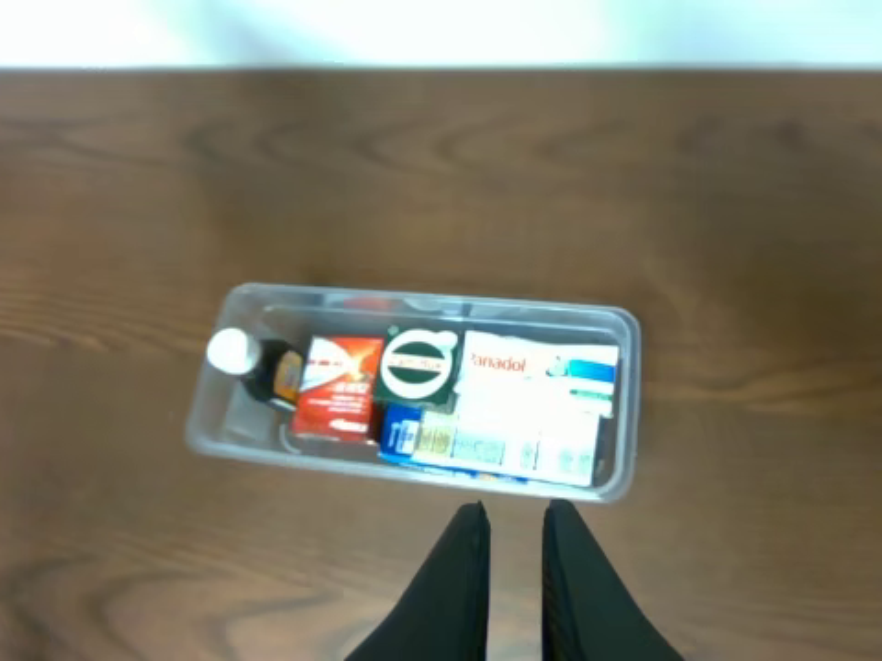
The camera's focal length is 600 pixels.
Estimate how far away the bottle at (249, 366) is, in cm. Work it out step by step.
Actual size ≈ 7.7 cm
Endpoints: (207, 356), (300, 379)
Size in pixels = √((300 - 207)² + (379 - 356)²) = 96 px
Depth = focal length × actual size / size in pixels = 600 × 7.7 / 96 = 48.1 cm
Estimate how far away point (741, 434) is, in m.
0.472
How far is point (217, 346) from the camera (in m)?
0.432
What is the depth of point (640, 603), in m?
0.439
